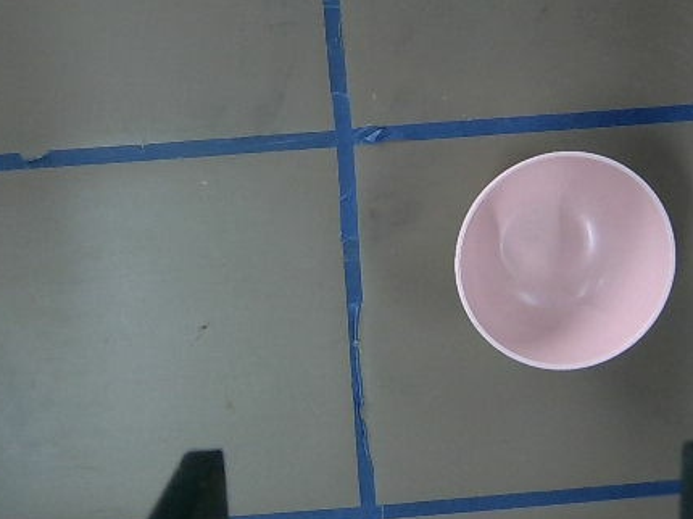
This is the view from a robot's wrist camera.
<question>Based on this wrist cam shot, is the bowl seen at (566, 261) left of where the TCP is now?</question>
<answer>no</answer>
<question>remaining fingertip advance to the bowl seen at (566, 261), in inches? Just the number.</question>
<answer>11.3</answer>
